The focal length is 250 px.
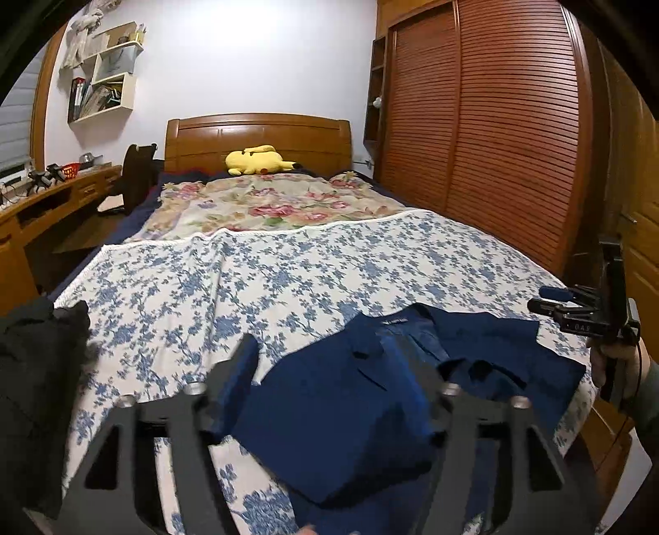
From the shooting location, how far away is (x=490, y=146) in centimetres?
79.8

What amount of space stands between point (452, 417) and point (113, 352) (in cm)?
43.4

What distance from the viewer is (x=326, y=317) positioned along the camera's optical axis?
1.423ft

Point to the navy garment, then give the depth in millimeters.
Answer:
[342,416], 246 millimeters

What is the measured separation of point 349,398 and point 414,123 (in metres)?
1.51

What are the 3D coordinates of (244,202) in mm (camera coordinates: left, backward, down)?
(369, -1117, -348)

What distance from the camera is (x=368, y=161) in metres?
2.01

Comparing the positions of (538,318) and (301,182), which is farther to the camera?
(301,182)

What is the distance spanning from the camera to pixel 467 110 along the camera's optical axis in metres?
0.85

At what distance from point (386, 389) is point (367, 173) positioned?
203.6 cm

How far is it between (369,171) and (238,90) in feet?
4.20

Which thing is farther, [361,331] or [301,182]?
[301,182]

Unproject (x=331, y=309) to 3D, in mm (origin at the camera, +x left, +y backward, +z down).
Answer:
(-15, -457, 58)

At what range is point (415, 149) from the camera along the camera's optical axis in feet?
4.20

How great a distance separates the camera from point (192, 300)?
1.398ft

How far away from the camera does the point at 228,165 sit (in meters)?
1.47

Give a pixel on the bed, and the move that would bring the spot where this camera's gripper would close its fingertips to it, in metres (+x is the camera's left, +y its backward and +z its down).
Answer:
(288,268), offset (0.079, -0.448, -0.055)

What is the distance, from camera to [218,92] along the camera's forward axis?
139.5 centimetres

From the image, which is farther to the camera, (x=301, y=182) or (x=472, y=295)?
(x=301, y=182)
